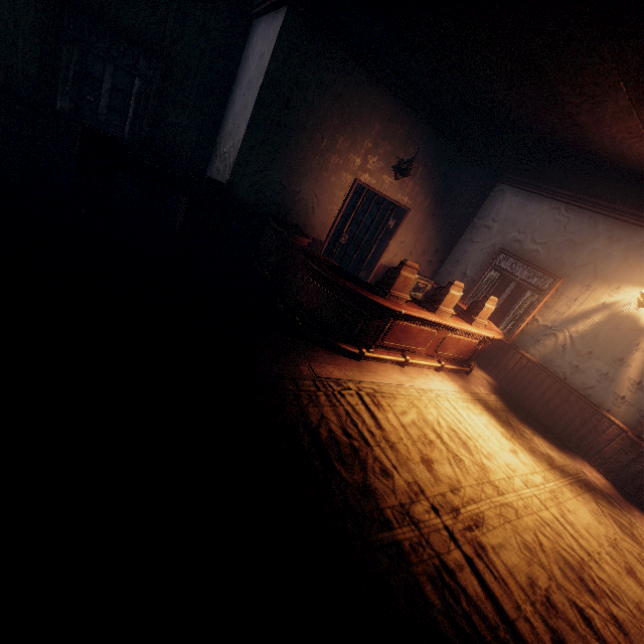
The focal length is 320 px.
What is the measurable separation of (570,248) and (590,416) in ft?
10.6

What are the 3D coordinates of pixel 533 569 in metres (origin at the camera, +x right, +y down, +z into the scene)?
(1.91, 2.22, 2.90)

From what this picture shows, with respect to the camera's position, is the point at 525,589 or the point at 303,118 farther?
the point at 303,118

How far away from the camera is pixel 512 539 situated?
3.09m

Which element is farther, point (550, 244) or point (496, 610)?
point (550, 244)

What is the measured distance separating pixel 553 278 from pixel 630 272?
113cm

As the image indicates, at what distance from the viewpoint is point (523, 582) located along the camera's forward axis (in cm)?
272

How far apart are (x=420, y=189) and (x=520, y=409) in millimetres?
5028

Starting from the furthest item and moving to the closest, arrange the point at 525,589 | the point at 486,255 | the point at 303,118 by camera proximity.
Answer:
the point at 486,255 > the point at 303,118 > the point at 525,589

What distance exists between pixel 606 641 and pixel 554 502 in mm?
1555

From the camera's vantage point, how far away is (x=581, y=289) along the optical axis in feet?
20.3

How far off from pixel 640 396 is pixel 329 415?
5492mm

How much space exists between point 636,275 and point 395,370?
4.56 m

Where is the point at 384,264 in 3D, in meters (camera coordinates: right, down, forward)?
(1.55, -1.43, 7.95)

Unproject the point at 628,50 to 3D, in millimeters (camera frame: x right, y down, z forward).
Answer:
(2444, -2163, 2568)

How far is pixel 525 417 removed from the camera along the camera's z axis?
6125 millimetres

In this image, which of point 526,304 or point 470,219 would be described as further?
point 470,219

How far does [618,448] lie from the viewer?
5.37 metres

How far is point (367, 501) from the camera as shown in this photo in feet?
8.73

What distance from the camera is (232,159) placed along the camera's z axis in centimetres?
546

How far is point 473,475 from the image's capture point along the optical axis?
145 inches

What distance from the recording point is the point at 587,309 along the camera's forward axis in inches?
238

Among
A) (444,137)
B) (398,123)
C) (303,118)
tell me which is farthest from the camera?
(444,137)
